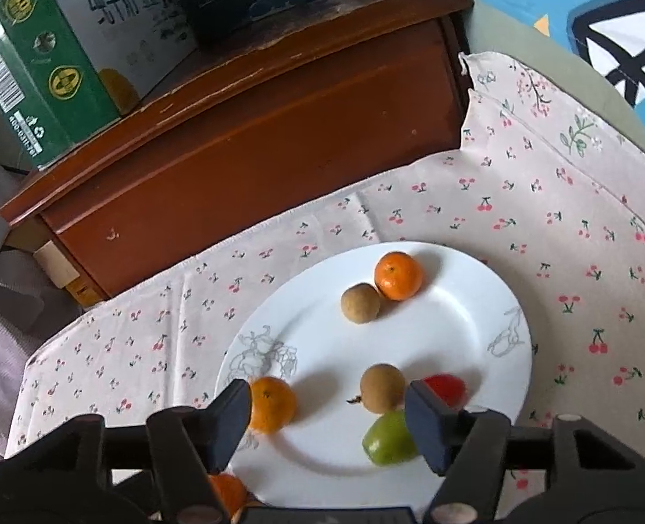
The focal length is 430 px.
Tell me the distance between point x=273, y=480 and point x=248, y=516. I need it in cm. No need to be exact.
roughly 19 cm
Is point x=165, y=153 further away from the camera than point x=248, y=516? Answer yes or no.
yes
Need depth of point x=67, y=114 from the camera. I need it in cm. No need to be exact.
roughly 32 cm
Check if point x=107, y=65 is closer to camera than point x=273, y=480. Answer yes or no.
no
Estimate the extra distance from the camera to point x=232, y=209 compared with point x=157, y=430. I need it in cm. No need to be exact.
roughly 34 cm
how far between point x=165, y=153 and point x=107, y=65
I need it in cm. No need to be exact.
roughly 10 cm
